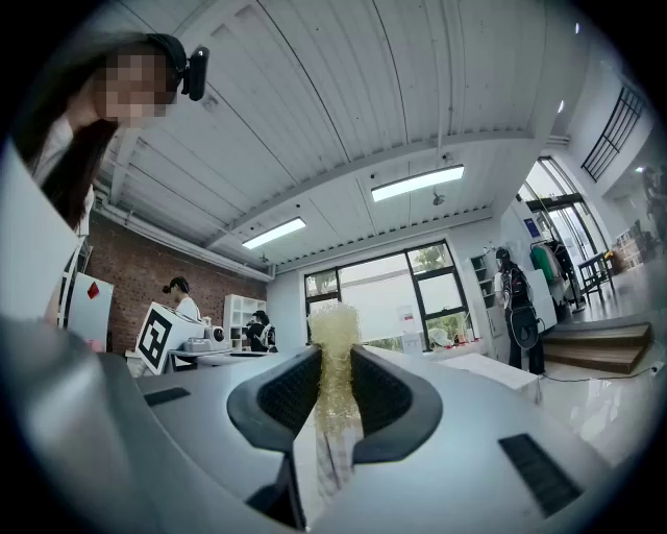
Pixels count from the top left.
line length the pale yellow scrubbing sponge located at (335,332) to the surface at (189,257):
3.86 metres
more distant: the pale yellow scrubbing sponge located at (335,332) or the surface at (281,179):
The surface at (281,179)
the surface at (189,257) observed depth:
2.53 metres
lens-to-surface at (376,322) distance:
3.33 metres
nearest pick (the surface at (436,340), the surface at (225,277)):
The surface at (436,340)
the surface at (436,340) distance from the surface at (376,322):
1.28 metres
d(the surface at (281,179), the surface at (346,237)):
1.89 metres
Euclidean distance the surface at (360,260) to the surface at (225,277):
3.27 metres
